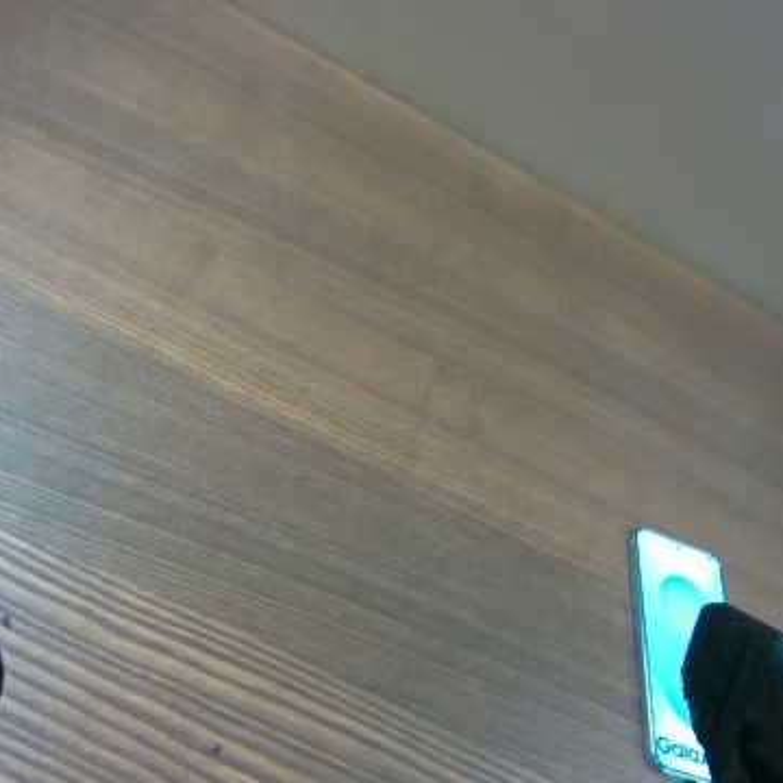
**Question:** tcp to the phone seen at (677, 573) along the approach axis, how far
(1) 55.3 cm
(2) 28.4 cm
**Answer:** 2

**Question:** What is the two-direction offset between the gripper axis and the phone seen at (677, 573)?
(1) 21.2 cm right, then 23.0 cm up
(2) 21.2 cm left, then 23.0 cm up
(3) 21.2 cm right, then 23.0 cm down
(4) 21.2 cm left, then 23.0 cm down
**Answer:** 3

